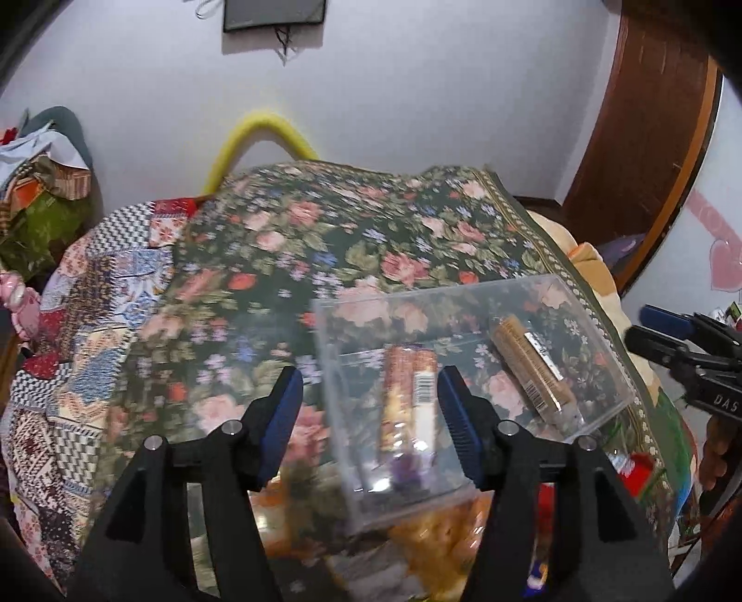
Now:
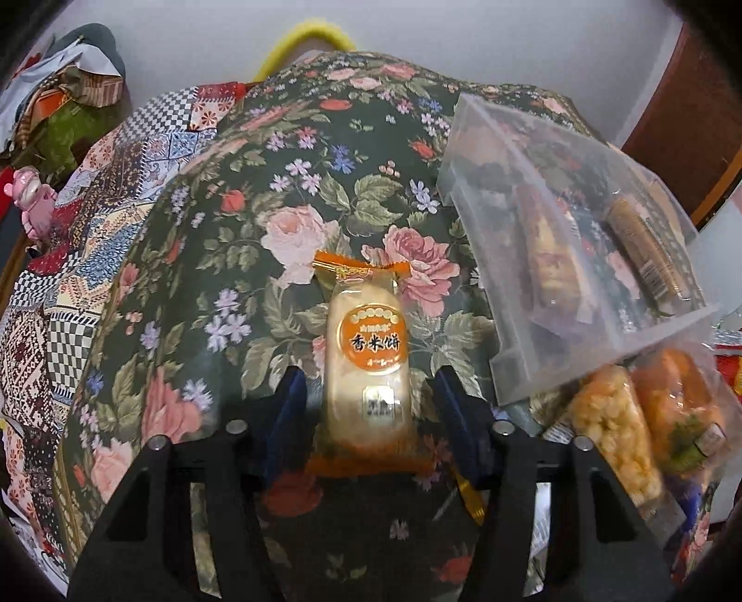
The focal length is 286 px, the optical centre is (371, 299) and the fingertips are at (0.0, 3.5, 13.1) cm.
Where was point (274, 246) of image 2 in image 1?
[207, 426]
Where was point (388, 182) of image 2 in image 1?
[278, 364]
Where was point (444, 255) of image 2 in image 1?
[320, 421]
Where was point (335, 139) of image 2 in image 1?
[239, 329]
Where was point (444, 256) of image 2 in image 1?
[320, 422]
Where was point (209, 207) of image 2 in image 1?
[164, 394]
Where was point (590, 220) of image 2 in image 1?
[476, 345]
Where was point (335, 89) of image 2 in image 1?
[246, 255]
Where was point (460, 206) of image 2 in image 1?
[328, 384]
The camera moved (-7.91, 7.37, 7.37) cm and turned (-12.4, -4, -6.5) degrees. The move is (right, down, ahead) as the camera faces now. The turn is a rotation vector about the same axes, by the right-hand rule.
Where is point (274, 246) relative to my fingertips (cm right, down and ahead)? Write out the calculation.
Match in image 1: (207, 426)
Lens distortion: too large to triangulate
Depth by eye: about 14.0 cm
Right of the camera: about -5.0 cm
Down from the camera: about -2.7 cm
Offset = (right, down, depth) - fingertips = (-5.0, -2.7, 14.0) - (0.0, 3.5, 13.1) = (-5.0, -6.2, 0.9) cm
Would the fingertips close on that exact spot? no
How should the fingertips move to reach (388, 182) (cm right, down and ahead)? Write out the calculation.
Match in image 1: (278, 364)
Lens distortion: too large to triangulate
Depth by eye: about 17.8 cm
Right of the camera: about 1.1 cm
Down from the camera: about -7.8 cm
Offset = (right, down, depth) - fingertips = (1.1, -7.8, 17.8) - (0.0, 3.5, 13.1) = (1.1, -11.3, 4.7) cm
Would the fingertips close on that exact spot? no
